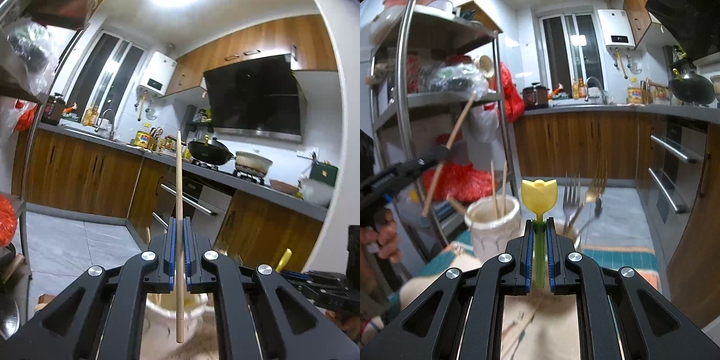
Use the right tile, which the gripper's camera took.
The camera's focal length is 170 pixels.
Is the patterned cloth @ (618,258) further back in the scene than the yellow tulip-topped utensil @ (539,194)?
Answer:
Yep
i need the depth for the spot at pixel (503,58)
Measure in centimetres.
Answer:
About 141.7 cm from the camera.
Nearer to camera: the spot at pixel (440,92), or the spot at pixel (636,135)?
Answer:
I'd say the spot at pixel (440,92).
